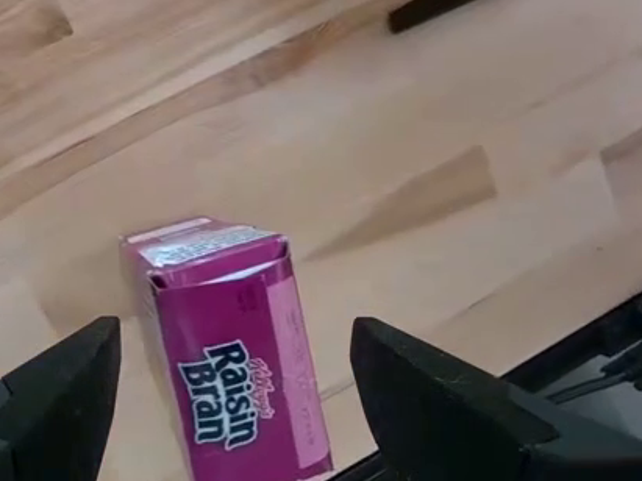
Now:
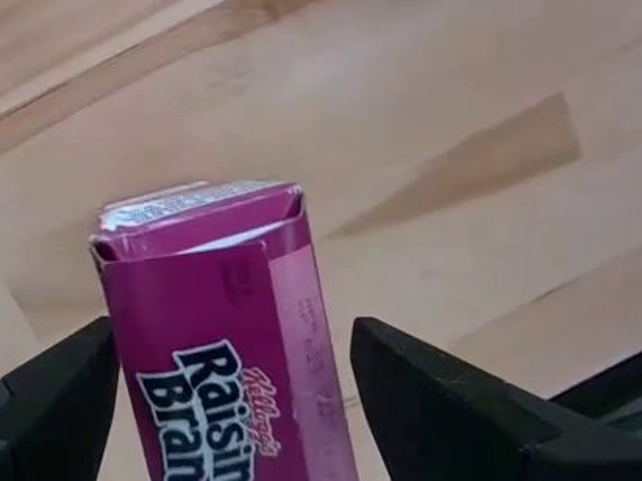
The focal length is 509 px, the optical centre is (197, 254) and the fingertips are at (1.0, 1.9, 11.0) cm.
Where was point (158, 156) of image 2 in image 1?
[168, 195]
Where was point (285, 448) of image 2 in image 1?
[277, 413]
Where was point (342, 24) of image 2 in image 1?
[315, 90]
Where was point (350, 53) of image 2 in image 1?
[321, 113]
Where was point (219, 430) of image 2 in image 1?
[233, 400]
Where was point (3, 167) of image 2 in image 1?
[39, 205]
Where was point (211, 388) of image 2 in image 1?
[229, 372]
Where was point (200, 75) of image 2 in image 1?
[201, 130]
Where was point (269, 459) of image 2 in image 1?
[266, 421]
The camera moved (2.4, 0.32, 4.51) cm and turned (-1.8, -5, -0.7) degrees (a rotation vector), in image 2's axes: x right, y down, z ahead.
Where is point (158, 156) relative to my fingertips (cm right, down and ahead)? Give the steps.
In image 1: (168, 195)
Lens distortion: small
Without the rotation = (168, 195) rotated by (1.8, 5, 0.7) degrees = (213, 179)
Disparity in x = 213 − 158 = 55 px
Pixels from centre = 213 − 197 = 16 px
Depth = (focal length × move right − pixels from centre × move ahead) / disparity = (509 × 2.4 − 16 × 4.51) / 55 = (1221.6 − 72.16) / 55 = 1149.44 / 55 = 20.9 cm
Right of the camera = (x − centre x) × depth / focal length = (158 − 197) × 20.9 / 509 = -1.6 cm
Down from the camera = (y − centre y) × depth / focal length = (156 − 254) × 20.9 / 509 = -4.0 cm
Offset = (right, down, depth) − fingertips = (-1.6, -4.0, 20.9) − (1.0, 1.9, 11.0) = (-2.6, -5.9, 9.9) cm
If I closed now, would that point be between the fingertips? no
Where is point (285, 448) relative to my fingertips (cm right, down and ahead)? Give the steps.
In image 1: (277, 413)
Lens distortion: small
Without the rotation = (277, 413) rotated by (1.8, 5, 0.7) degrees = (320, 399)
Disparity in y = 399 − 448 = -49 px
Pixels from centre = 399 − 254 = 145 px
Depth = (focal length × move down − pixels from centre × move ahead) / disparity = (509 × 0.32 − 145 × 4.51) / (-49) = (162.88 − 653.95) / (-49) = -491.07 / (-49) = 10.0 cm
Right of the camera = (x − centre x) × depth / focal length = (285 − 197) × 10.0 / 509 = 1.7 cm
Down from the camera = (y − centre y) × depth / focal length = (448 − 254) × 10.0 / 509 = 3.8 cm
Offset = (right, down, depth) − fingertips = (1.7, 3.8, 10.0) − (1.0, 1.9, 11.0) = (0.7, 1.9, -1.0) cm
If I closed now, would that point be between the fingertips? maybe
